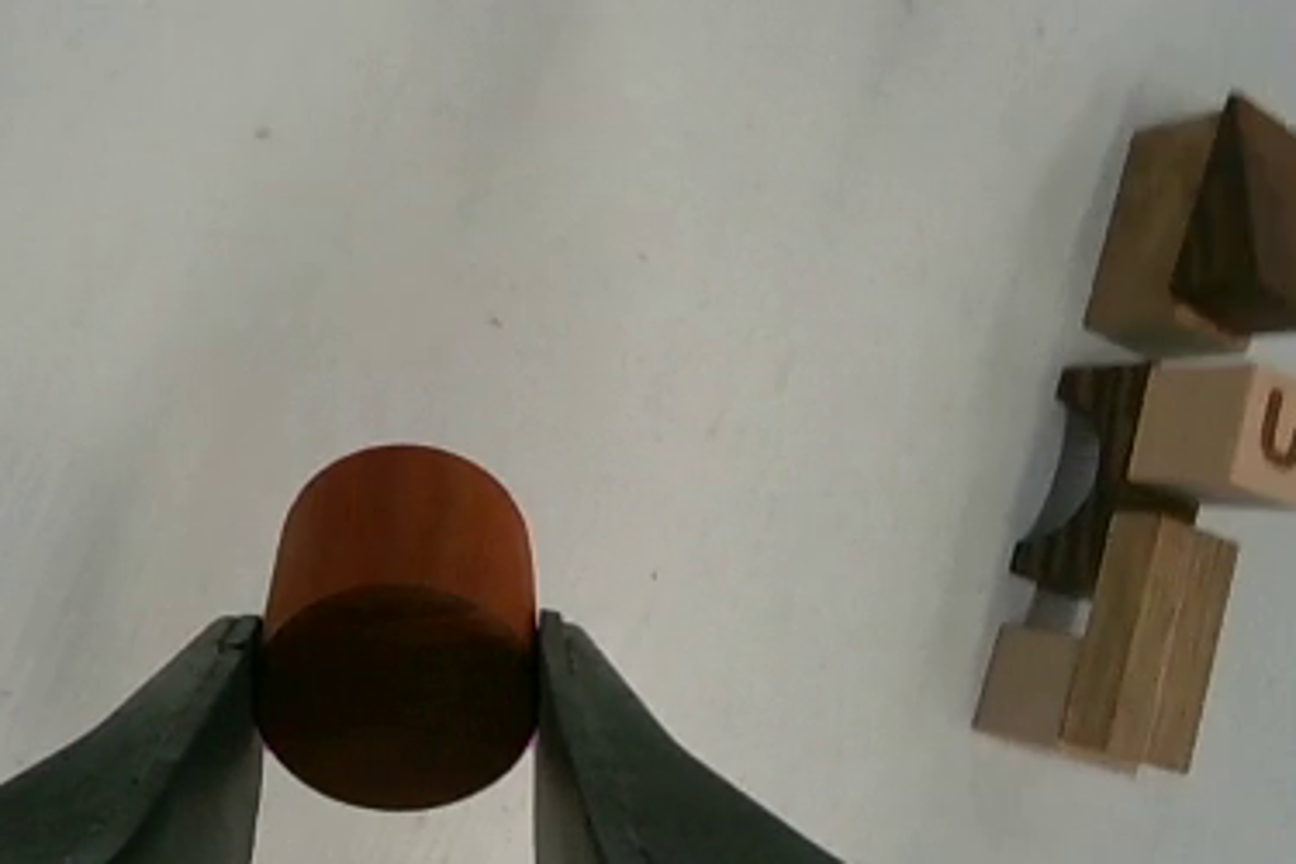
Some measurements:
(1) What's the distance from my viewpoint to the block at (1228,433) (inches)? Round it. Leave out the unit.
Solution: 13
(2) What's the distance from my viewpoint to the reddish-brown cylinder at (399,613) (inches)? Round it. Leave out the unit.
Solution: 5
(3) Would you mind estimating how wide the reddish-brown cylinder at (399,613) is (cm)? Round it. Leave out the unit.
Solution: 3
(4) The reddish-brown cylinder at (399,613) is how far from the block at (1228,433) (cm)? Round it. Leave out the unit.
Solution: 27
